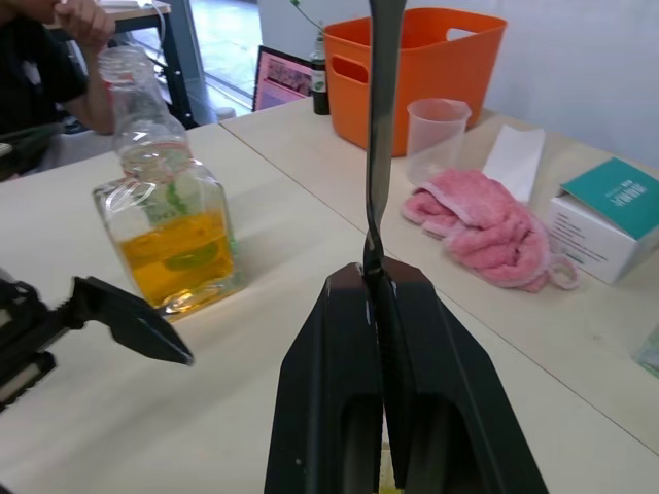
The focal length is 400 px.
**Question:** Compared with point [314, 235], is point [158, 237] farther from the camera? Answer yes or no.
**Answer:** No

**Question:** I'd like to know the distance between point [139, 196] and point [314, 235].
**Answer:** Approximately 8 inches

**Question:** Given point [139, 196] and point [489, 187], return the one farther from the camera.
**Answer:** Point [489, 187]

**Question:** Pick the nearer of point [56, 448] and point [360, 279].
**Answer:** Point [360, 279]

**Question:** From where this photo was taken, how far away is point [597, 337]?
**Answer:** Approximately 13 inches

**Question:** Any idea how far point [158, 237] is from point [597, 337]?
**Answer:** Approximately 14 inches

